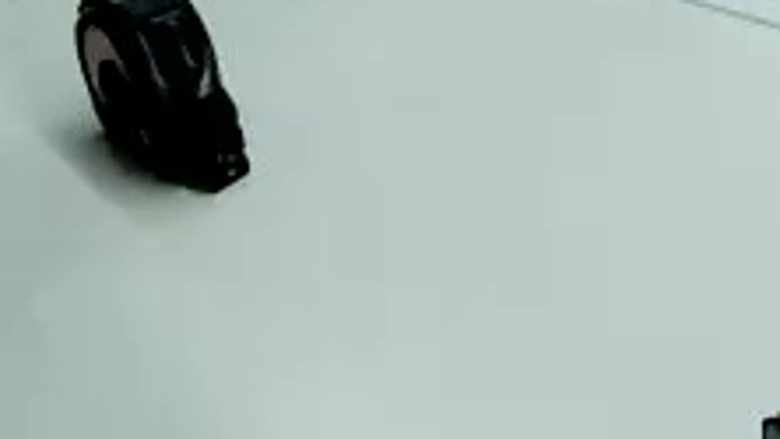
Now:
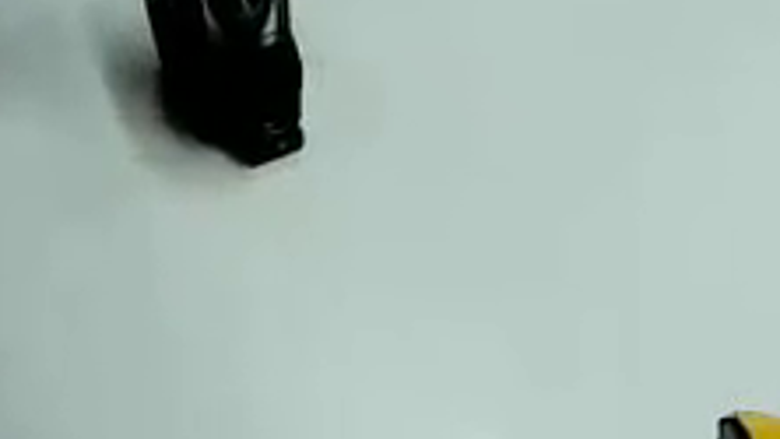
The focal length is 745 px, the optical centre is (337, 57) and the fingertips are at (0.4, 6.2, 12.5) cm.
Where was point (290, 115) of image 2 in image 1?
[236, 147]
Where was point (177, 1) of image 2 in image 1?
[129, 72]
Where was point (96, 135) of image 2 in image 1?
[68, 194]
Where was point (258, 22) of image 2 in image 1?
[197, 78]
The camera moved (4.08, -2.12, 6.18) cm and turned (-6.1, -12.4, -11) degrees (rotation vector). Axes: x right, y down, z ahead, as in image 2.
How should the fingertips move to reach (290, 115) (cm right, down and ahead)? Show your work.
Match in image 1: (236, 147)
Lens distortion: small
With the camera's turn undone = (236, 147) rotated by (6.1, 12.4, 11) degrees = (390, 62)
Parallax in x = 390 - 290 = 100 px
Pixels from centre = 390 - 337 = 53 px
Depth = (focal length * move right - pixels from centre * move ahead) / parallax = (745 * 4.08 - 53 * 6.18) / 100 = (3039.6 - 327.54) / 100 = 2712.06 / 100 = 27.1 cm
Right of the camera = (x - centre x) * depth / focal length = (290 - 337) * 27.1 / 745 = -1.7 cm
Down from the camera = (y - centre y) * depth / focal length = (115 - 57) * 27.1 / 745 = 2.1 cm
Offset = (right, down, depth) - fingertips = (-1.7, 2.1, 27.1) - (0.4, 6.2, 12.5) = (-2.1, -4.1, 14.6) cm
Is that point where the fingertips would close? no
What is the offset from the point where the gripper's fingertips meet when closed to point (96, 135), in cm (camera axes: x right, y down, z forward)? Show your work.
Match in image 1: (68, 194)
Lens distortion: large, but it mostly cancels out here
With the camera's turn undone = (68, 194) rotated by (6.1, 12.4, 11) degrees = (228, 73)
Parallax in x = 228 - 96 = 132 px
Pixels from centre = 228 - 337 = -109 px
Depth = (focal length * move right - pixels from centre * move ahead) / parallax = (745 * 4.08 - (-109) * 6.18) / 132 = (3039.6 - (-673.62)) / 132 = 3713.22 / 132 = 28.1 cm
Right of the camera ~ -9.5 cm
Down from the camera ~ 3.0 cm
Offset = (right, down, depth) - fingertips = (-9.5, 3.0, 28.1) - (0.4, 6.2, 12.5) = (-9.9, -3.2, 15.6) cm
Is that point where the fingertips would close? no
